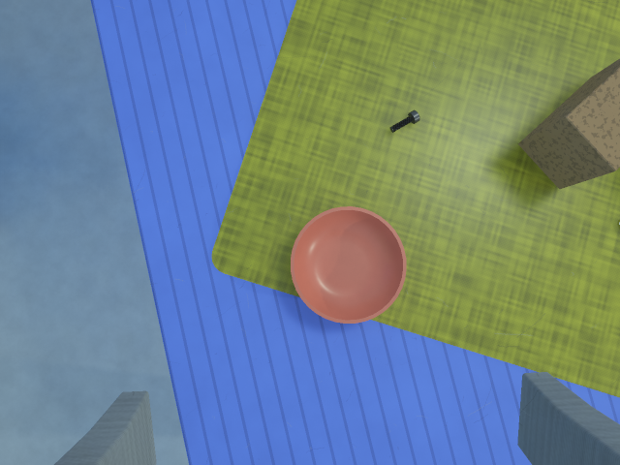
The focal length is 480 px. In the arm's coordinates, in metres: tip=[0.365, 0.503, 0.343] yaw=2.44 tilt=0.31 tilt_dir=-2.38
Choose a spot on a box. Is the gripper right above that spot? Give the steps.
Box: pixel (580, 133)
Where the gripper would land: (299, 323)
Offset right in the picture ≈ 0.223 m
Offset up in the picture ≈ 0.144 m
Picture right, in the arm's axes = (cos(yaw), sin(yaw)) = (cos(2.44), sin(2.44)) = (-0.764, 0.645)
Picture up, in the arm's axes = (-sin(yaw), cos(yaw)) = (-0.645, -0.764)
Move = offset right × picture right + offset up × picture up = 0.223 × (-0.764, 0.645) + 0.144 × (-0.645, -0.764) = (-0.263, 0.034) m
Target = tip + move = (0.365, 0.503) + (-0.263, 0.034) = (0.102, 0.537) m
Distance to move = √((-0.263)² + 0.034²) = 0.265 m
Lined up (within 0.02 m)? 0.265 ≥ 0.02, so no
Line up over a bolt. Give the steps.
Bolt: pixel (406, 121)
Where the gripper would land: (299, 323)
Offset right in the picture ≈ 0.104 m
Offset up in the picture ≈ 0.179 m
Picture right, in the arm's axes = (cos(yaw), sin(yaw)) = (cos(2.44), sin(2.44)) = (-0.764, 0.645)
Picture up, in the arm's axes = (-sin(yaw), cos(yaw)) = (-0.645, -0.764)
Move = offset right × picture right + offset up × picture up = 0.104 × (-0.764, 0.645) + 0.179 × (-0.645, -0.764) = (-0.195, -0.070) m
Target = tip + move = (0.365, 0.503) + (-0.195, -0.070) = (0.170, 0.433) m
Distance to move = √((-0.195)² + (-0.070)²) = 0.207 m
Lined up before the move (within 0.02 m)? 0.207 ≥ 0.02, so no
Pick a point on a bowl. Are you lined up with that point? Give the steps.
Bowl: pixel (348, 264)
Where the gripper would land: (299, 323)
Offset right in the picture ≈ 0.045 m
Offset up in the picture ≈ 0.050 m
Picture right, in the arm's axes = (cos(yaw), sin(yaw)) = (cos(2.44), sin(2.44)) = (-0.764, 0.645)
Picture up, in the arm's axes = (-sin(yaw), cos(yaw)) = (-0.645, -0.764)
Move = offset right × picture right + offset up × picture up = 0.045 × (-0.764, 0.645) + 0.050 × (-0.645, -0.764) = (-0.067, -0.009) m
Target = tip + move = (0.365, 0.503) + (-0.067, -0.009) = (0.298, 0.494) m
Distance to move = √((-0.067)² + (-0.009)²) = 0.068 m
Lined up (within 0.02 m)? 0.068 ≥ 0.02, so no
